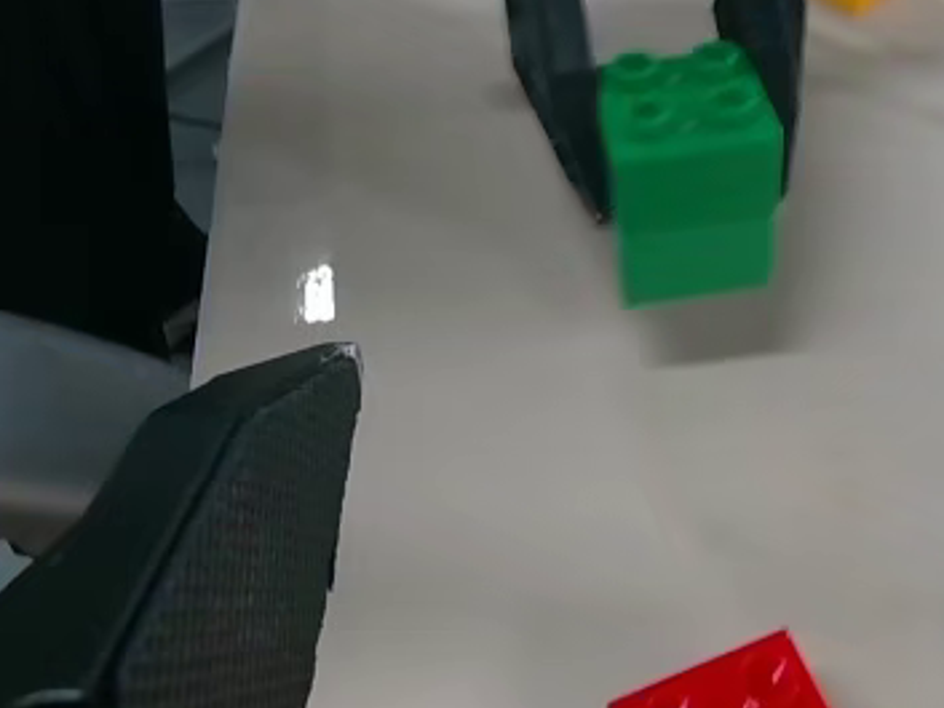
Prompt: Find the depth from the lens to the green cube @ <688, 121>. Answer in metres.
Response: Its depth is about 0.193 metres.

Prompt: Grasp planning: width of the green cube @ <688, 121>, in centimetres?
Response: That'd be about 3.2 centimetres.

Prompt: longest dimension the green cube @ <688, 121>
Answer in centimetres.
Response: I'd guess 4.5 centimetres.

